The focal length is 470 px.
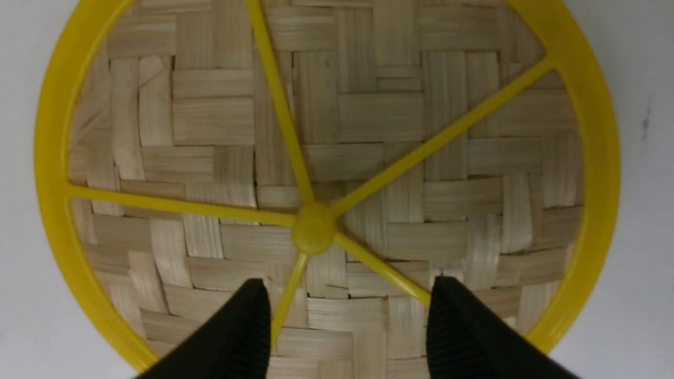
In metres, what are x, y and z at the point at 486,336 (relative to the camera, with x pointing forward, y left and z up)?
(0.088, -0.027, -0.026)

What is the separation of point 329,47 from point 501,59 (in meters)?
0.062

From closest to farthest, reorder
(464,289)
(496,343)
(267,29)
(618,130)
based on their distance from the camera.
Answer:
(496,343), (464,289), (267,29), (618,130)

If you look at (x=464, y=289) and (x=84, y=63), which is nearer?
(x=464, y=289)

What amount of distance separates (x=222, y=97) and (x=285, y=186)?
4.0 cm

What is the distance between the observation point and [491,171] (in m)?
0.178

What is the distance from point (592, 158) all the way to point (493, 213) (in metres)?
0.043

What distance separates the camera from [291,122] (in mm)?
173

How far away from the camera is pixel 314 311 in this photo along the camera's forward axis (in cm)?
19.2

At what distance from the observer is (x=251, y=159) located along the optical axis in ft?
0.579

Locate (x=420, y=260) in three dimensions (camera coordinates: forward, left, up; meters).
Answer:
(0.184, -0.032, -0.025)

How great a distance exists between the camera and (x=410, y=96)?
172 millimetres

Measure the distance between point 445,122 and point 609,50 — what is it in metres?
0.077

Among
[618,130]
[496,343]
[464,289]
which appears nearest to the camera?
[496,343]

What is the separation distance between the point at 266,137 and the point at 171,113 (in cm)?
3.8

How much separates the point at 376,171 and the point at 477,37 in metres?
0.060

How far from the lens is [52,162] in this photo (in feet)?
0.623

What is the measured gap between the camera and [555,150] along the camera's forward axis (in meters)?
0.180

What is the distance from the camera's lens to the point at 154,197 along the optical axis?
0.607 ft

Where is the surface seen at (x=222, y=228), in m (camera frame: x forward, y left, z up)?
(0.183, 0.045, -0.013)

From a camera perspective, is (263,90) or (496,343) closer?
(496,343)

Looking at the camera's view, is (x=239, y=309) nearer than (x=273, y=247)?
Yes

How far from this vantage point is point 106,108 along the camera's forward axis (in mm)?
184
